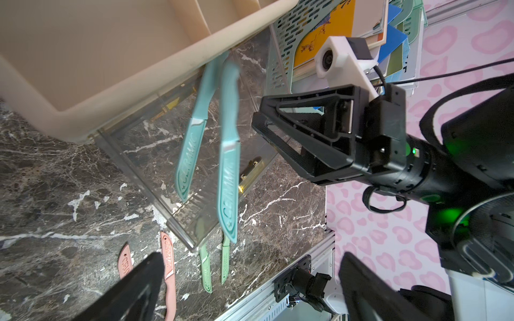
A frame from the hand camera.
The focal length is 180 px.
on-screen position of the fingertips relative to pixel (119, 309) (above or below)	above
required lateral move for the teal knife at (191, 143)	left
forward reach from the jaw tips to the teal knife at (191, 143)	0.115 m
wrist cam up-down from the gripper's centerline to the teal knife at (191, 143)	0.017 m up
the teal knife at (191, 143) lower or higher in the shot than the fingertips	higher
